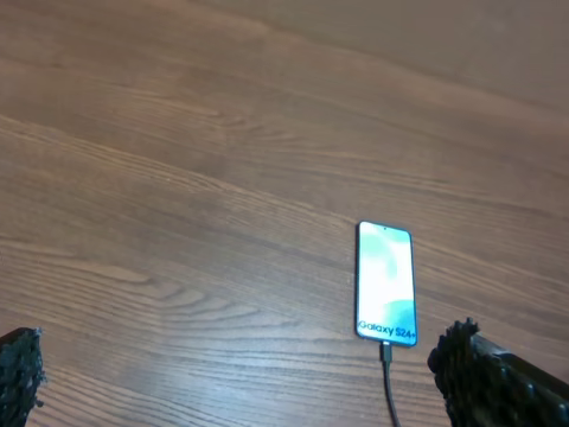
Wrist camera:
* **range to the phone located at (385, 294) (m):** 0.481
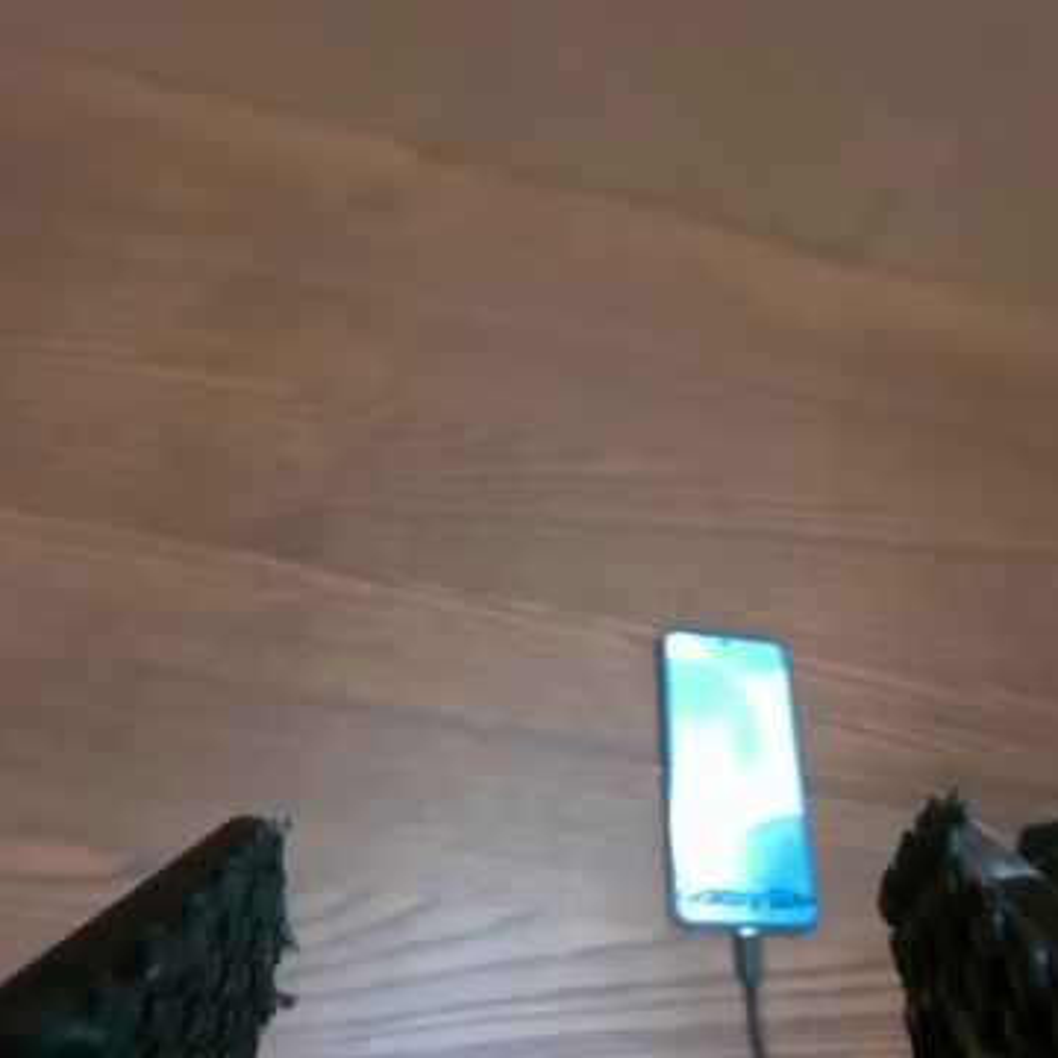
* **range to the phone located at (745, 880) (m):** 0.476
